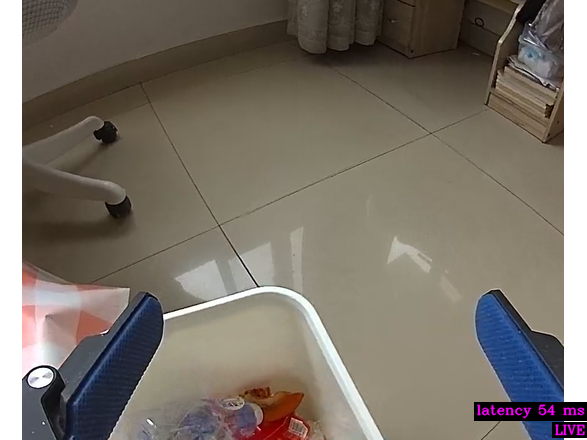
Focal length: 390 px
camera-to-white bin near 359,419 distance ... 26.5 cm.
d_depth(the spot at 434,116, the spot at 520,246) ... 32.4 cm.
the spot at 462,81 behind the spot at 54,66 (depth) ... 15.7 cm.
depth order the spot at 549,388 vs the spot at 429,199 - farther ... The spot at 429,199.
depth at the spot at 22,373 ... 28.5 cm.
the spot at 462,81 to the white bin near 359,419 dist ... 122.9 cm.
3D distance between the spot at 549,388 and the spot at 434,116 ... 106.9 cm.
